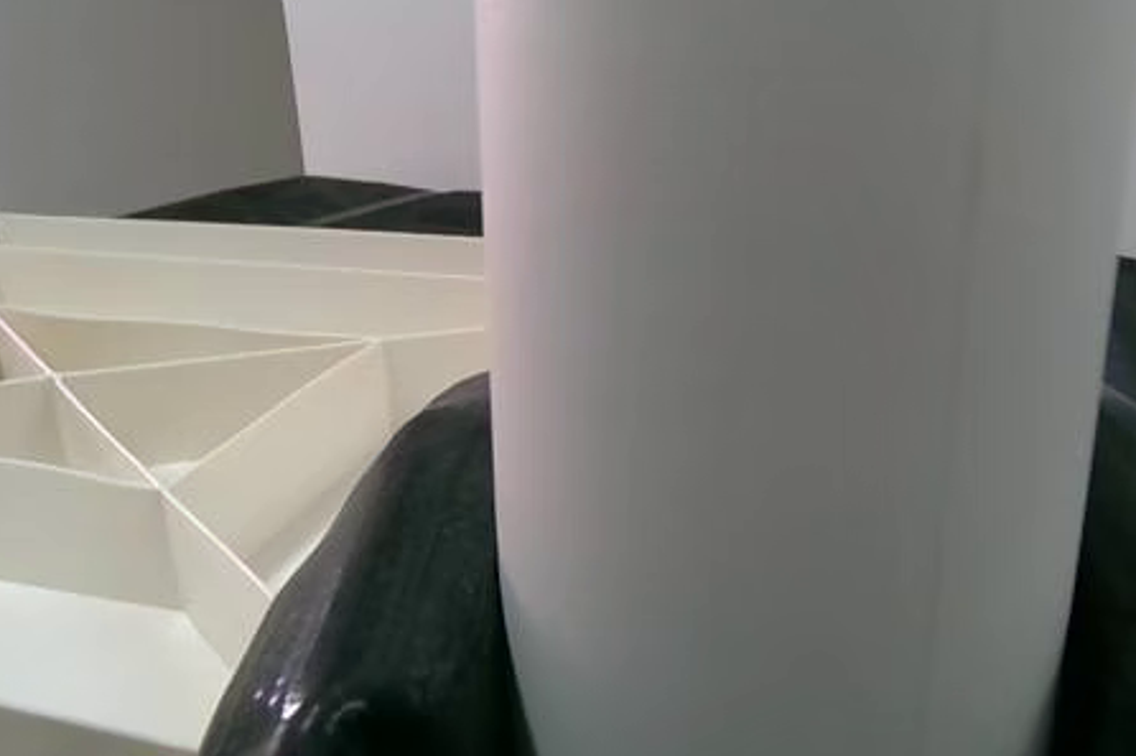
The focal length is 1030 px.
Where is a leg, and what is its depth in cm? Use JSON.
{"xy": [813, 207], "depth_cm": 5.3}
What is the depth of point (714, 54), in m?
0.05
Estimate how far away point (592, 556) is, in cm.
5.7
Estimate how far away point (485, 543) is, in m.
0.06
